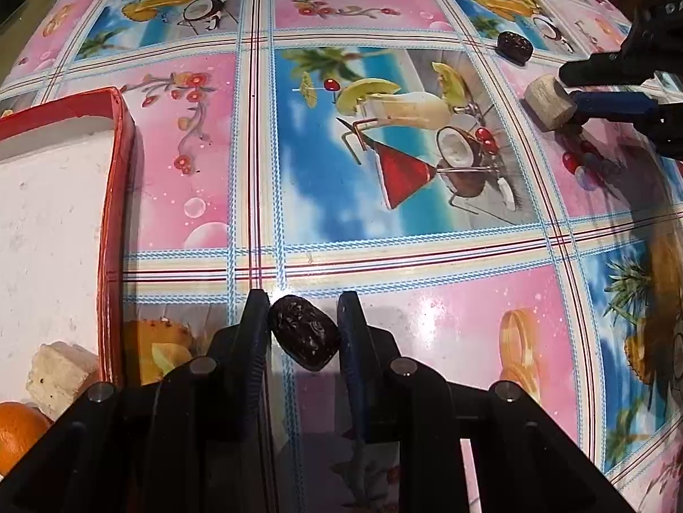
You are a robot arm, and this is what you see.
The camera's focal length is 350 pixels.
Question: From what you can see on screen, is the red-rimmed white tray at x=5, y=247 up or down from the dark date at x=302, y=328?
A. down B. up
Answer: B.

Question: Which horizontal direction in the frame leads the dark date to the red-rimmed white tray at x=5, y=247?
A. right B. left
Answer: B.

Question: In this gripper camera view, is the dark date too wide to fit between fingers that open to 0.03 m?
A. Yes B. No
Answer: B.

